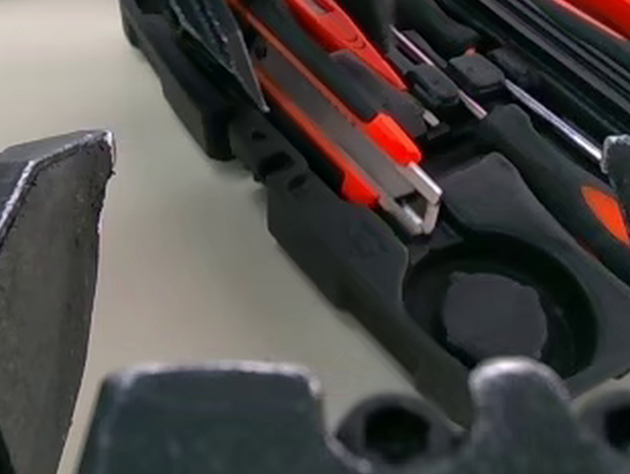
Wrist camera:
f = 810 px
Q1. Along the viewing direction, how far away is point (448,379), in centimeters?
A1. About 21.6 centimetres from the camera.

Q2. Along the viewing direction, how far away is point (15,178), in centimeters?
A2. About 7.5 centimetres from the camera.

Q3. Along the viewing direction, how far away is point (214,171), in centimeters?
A3. About 28.3 centimetres from the camera.

